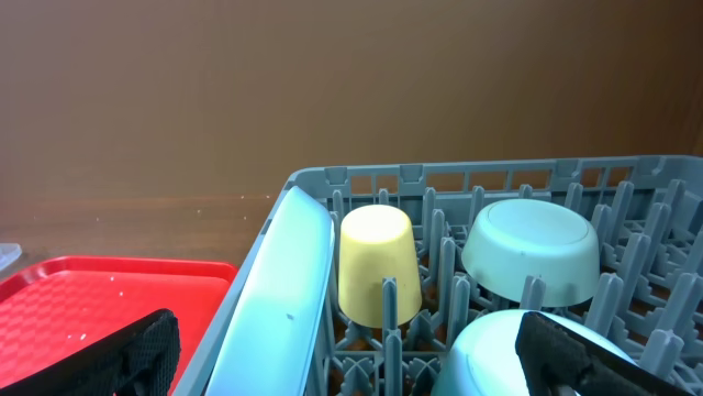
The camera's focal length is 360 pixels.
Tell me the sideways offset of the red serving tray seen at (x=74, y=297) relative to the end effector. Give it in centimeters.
Left by 31.7 cm.
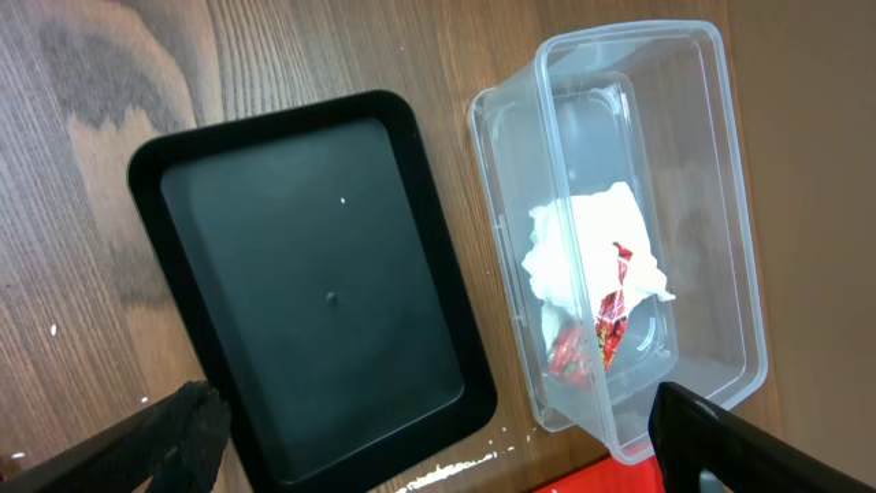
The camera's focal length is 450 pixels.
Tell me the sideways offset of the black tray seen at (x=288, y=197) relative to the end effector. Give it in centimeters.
Left by 10.9 cm.
